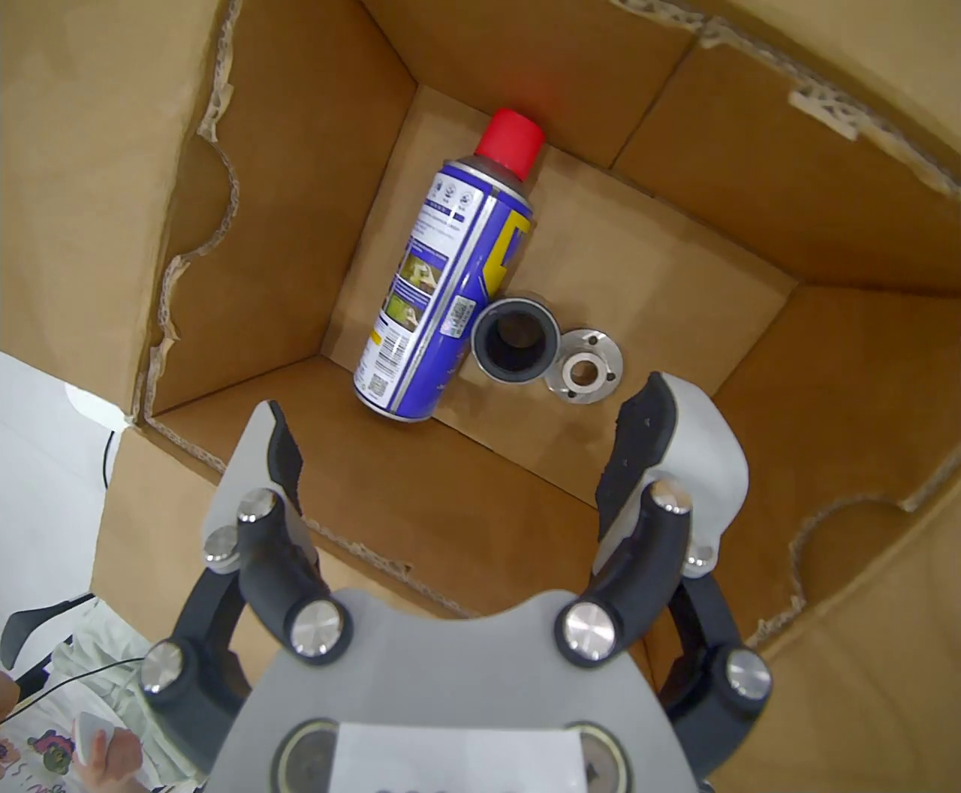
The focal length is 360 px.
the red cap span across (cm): 3.2
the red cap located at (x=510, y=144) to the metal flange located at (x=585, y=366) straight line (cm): 15.3
